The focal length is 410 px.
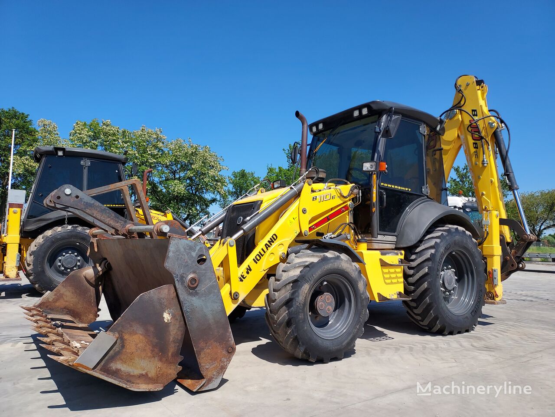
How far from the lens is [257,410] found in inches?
118

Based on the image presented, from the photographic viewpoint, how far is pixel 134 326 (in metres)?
3.00

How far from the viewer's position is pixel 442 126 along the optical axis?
6656 millimetres

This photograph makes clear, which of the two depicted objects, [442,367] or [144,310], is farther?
[442,367]

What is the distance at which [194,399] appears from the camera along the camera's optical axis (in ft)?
10.4

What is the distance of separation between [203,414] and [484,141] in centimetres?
627

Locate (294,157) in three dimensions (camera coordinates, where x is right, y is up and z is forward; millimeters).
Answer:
(273, 812, 6453)

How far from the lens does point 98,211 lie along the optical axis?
13.3 feet

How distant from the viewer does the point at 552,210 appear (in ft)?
133

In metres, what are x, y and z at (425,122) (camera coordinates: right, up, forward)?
(2.29, 1.33, 6.25)

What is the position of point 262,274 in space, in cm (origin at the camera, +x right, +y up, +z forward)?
(-16, -70, 432)

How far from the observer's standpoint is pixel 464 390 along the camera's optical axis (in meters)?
3.47

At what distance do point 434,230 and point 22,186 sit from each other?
2916cm

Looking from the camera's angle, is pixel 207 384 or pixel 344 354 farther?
pixel 344 354

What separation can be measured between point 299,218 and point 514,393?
2594 millimetres

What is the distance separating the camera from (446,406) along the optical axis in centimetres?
311

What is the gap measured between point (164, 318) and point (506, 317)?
6.33 metres

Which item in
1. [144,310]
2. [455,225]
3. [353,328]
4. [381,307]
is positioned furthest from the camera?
[381,307]

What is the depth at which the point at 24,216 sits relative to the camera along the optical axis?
8.50 m

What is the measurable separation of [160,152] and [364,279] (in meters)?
19.6

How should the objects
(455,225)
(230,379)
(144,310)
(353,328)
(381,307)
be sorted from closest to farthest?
(144,310) → (230,379) → (353,328) → (455,225) → (381,307)

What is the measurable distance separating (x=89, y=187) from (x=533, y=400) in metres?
8.68

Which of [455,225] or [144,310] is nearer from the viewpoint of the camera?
[144,310]
